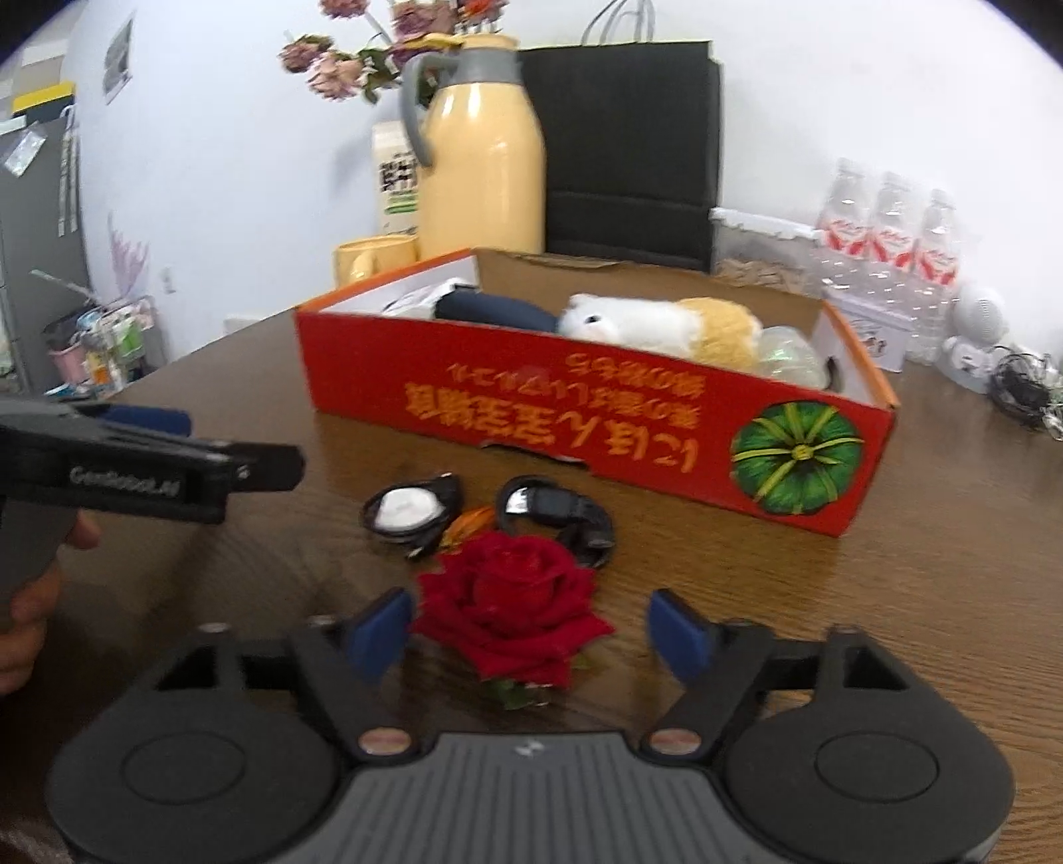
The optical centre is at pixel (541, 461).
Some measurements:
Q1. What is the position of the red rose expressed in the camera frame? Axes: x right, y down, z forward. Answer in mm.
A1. -7, 36, 142

